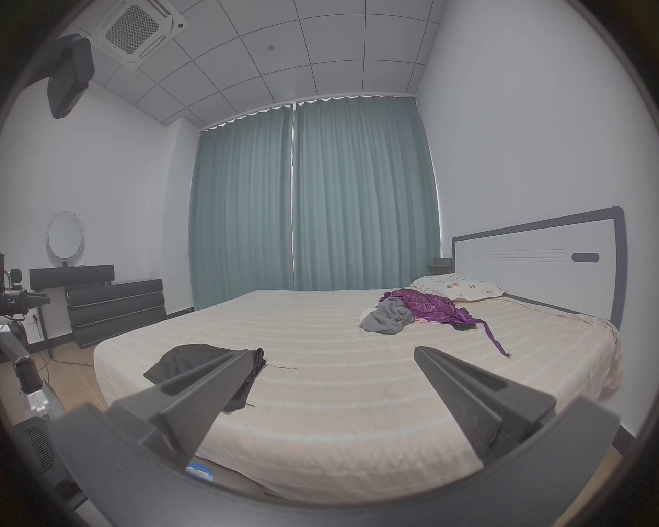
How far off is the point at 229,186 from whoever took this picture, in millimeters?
2079mm
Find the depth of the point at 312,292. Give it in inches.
63.7in
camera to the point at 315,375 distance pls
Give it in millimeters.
406mm
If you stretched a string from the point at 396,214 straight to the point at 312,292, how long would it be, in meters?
1.227m
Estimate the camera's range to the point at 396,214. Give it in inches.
73.0in
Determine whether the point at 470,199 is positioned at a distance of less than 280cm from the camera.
yep
